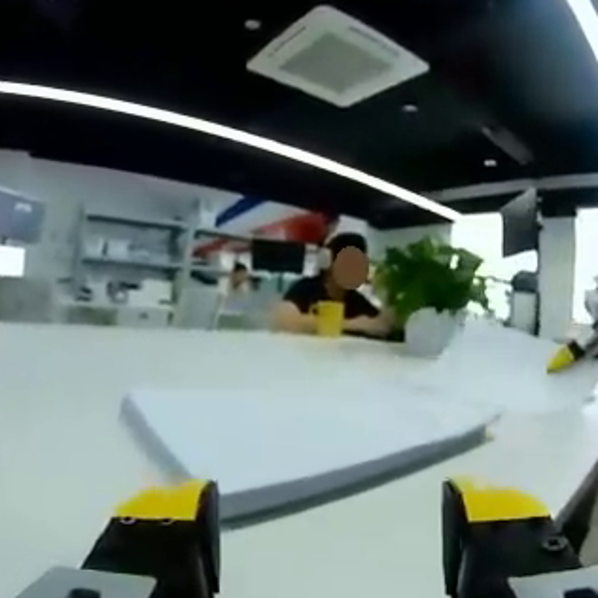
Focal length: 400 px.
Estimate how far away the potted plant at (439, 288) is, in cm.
101.1
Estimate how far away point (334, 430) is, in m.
0.310
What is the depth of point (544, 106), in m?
2.992
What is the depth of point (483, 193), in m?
5.435
